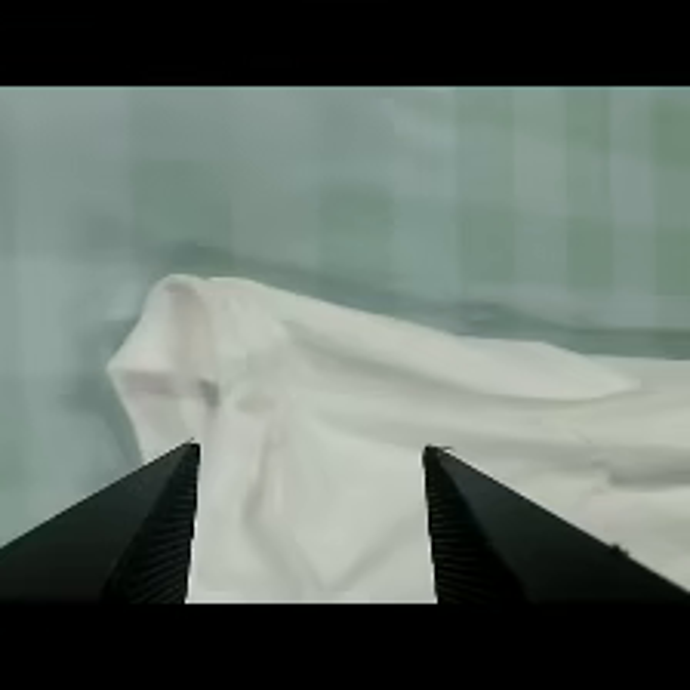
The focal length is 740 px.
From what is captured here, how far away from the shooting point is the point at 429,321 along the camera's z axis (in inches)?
13.37

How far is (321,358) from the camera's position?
30.8cm

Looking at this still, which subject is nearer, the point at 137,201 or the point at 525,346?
the point at 137,201

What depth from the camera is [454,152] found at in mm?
346

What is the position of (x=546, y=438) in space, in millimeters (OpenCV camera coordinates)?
(117, 43, 384)

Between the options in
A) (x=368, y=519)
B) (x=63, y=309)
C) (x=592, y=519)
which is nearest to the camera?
(x=63, y=309)

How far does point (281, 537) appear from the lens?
30.0 cm

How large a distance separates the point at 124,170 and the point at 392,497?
17.7 cm

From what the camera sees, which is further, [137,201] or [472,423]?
[472,423]

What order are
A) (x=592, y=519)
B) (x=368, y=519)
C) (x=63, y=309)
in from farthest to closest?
1. (x=592, y=519)
2. (x=368, y=519)
3. (x=63, y=309)

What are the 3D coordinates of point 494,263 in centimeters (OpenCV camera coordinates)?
(8.5, -4.6, 36.2)

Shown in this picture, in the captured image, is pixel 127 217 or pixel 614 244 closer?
pixel 127 217

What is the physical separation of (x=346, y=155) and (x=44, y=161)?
12.4cm

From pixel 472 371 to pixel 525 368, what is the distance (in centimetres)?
3.6

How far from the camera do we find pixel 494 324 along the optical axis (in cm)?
36.2

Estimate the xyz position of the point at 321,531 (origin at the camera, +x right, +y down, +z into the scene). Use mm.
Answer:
(0, 73, 310)

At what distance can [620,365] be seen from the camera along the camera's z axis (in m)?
0.416

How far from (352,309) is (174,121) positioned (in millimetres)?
104

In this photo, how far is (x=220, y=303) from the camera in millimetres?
280

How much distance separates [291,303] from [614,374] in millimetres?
212

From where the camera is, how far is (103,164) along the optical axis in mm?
258

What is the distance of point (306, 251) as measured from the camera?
0.302 metres

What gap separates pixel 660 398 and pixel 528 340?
0.119 metres
